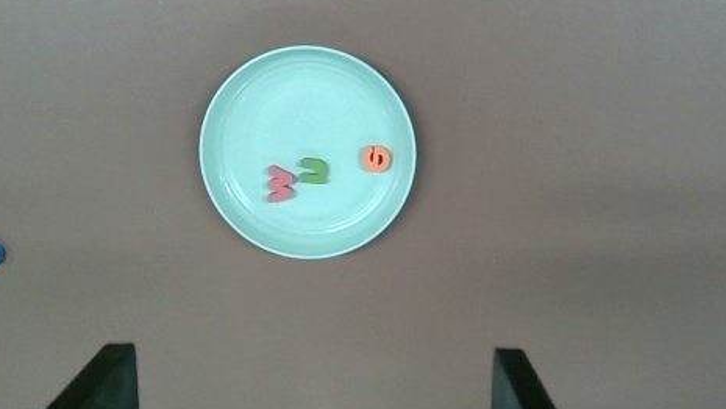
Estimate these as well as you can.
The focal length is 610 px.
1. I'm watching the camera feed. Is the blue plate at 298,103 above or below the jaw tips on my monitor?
above
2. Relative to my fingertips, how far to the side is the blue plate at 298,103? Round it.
left 4 centimetres
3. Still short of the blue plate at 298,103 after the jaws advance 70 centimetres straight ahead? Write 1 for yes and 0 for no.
0
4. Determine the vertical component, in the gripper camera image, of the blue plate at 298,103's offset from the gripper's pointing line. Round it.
up 5 centimetres
